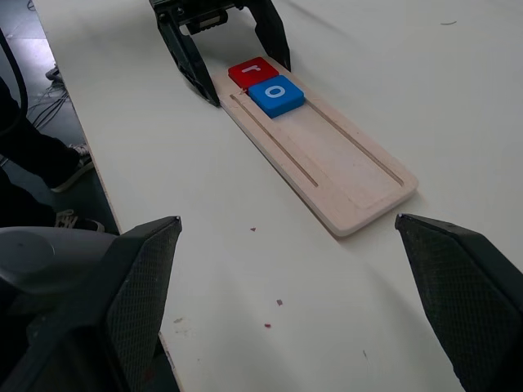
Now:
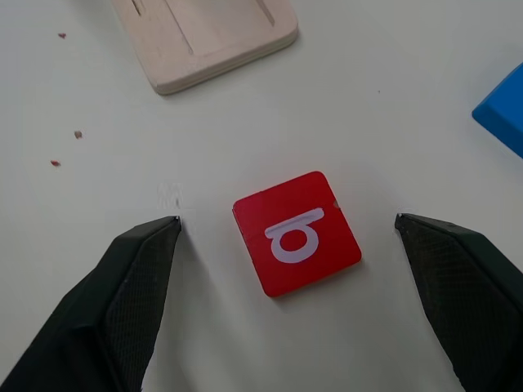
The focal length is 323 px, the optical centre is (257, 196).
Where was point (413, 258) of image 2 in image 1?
on the gripper
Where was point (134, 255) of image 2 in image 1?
on the gripper
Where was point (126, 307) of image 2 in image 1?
on the gripper
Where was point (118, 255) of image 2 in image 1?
on the gripper
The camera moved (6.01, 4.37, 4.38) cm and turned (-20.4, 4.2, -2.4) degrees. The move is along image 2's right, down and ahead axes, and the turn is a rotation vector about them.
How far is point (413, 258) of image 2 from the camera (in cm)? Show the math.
Match in image 1: it moves with the camera, so can't triangulate
Estimated depth ≈ 8.8 cm
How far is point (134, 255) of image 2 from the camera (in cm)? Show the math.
Match in image 1: it moves with the camera, so can't triangulate
Estimated depth ≈ 7.0 cm
